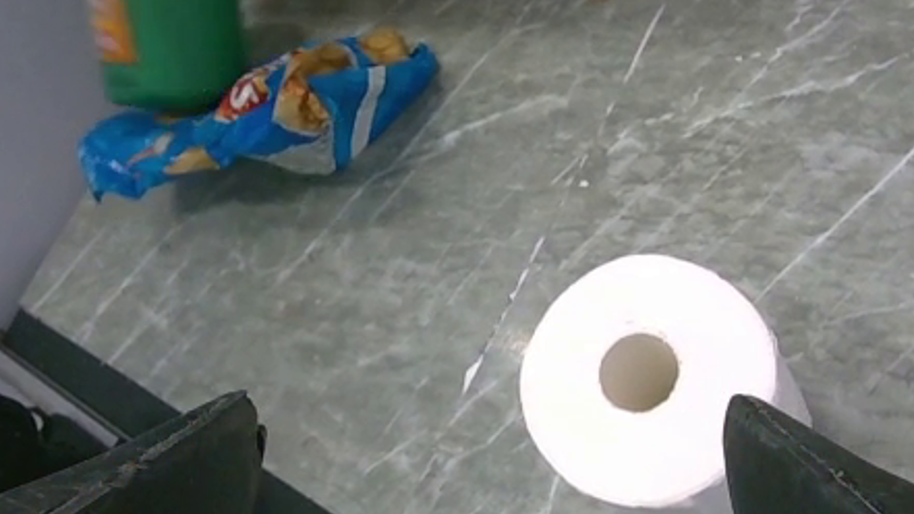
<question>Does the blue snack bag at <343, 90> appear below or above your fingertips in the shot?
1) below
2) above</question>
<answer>2</answer>
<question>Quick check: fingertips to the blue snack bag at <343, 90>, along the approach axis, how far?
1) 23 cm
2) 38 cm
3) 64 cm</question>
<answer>2</answer>
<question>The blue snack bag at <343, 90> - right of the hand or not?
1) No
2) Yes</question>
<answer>1</answer>
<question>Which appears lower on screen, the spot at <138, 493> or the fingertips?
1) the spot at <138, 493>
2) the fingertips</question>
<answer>1</answer>
